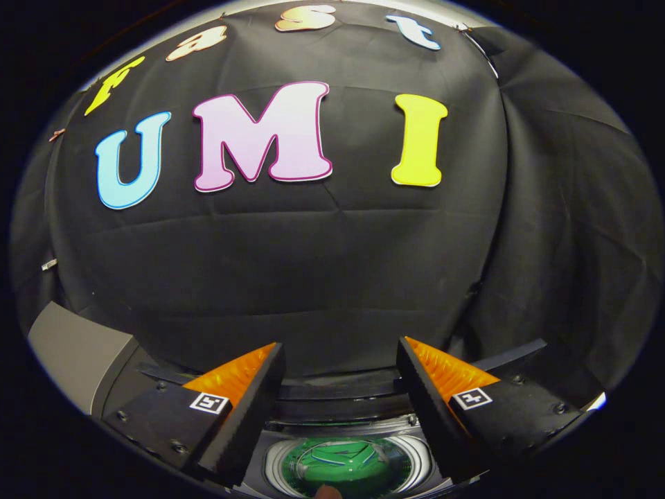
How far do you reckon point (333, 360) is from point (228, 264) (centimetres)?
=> ~50.1 centimetres
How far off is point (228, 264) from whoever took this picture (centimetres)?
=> It's roughly 56.3 centimetres from the lens.
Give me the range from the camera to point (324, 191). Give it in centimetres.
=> Roughly 52.9 centimetres.
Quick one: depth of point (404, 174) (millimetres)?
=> Around 531 millimetres.
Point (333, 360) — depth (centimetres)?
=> It's 70.0 centimetres away.
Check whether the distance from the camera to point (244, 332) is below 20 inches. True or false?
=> false
